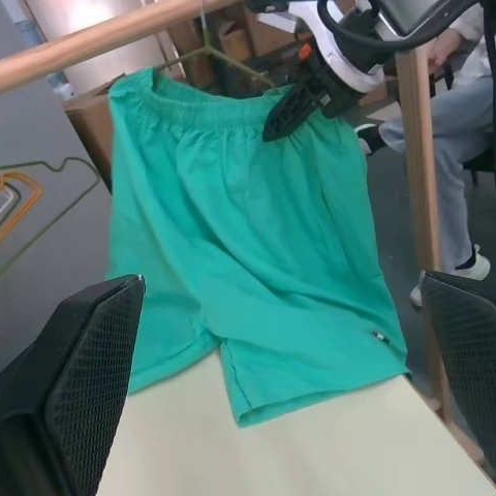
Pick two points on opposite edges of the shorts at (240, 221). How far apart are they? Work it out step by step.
Real size ~ 30.8 cm
Edge pixels: (218, 97), (276, 416)
Size in pixels = sqrt((276 - 218)**2 + (416 - 97)**2) = 324 px
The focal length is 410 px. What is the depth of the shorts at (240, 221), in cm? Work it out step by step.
Depth = focal length * real size / size in pixels = 410 * 30.8 / 324 = 39.0 cm
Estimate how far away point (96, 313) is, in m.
0.08
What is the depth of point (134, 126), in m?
0.40
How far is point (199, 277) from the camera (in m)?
0.42
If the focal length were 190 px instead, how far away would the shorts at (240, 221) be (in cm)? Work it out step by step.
Depth = focal length * real size / size in pixels = 190 * 30.8 / 324 = 18.1 cm
